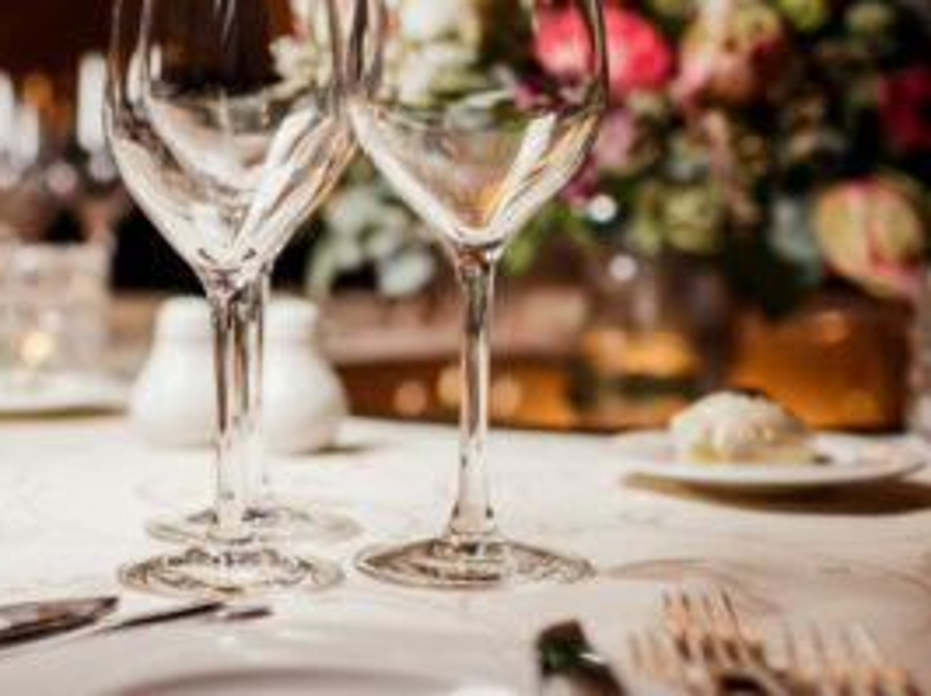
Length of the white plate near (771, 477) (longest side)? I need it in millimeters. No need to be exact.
130 mm
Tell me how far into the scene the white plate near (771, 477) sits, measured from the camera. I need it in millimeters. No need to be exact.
897 mm
